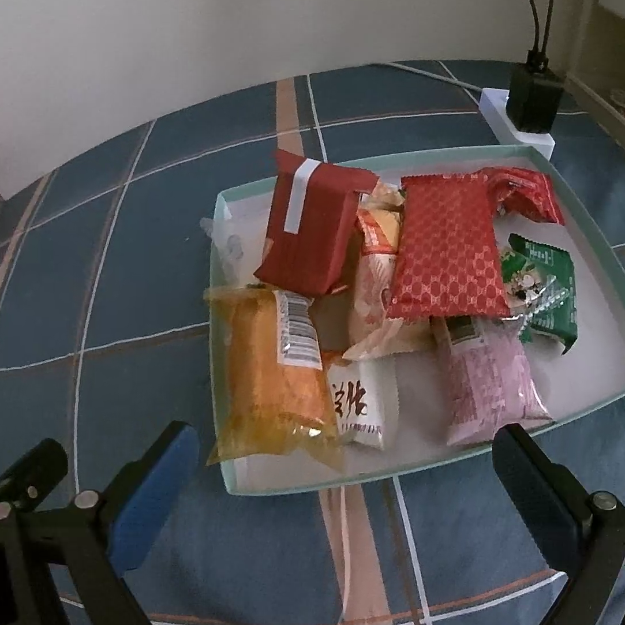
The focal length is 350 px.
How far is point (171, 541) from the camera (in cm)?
17.4
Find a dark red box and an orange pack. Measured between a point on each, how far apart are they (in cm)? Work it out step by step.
Dark red box: at (316, 228), depth ≈ 17.2 cm
Orange pack: at (273, 370), depth ≈ 15.6 cm
Offset in the image plane ≈ 7.0 cm
Depth offset = 17.2 − 15.6 = 1.6 cm
Distance = √(offset in the image plane² + depth offset²) = √(7.0² + 1.6²) = 7.2 cm
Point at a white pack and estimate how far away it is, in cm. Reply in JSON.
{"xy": [365, 404], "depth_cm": 18.9}
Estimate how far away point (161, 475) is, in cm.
7.8
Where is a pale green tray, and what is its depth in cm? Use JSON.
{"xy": [619, 283], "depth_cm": 20.7}
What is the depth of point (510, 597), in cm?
14.0
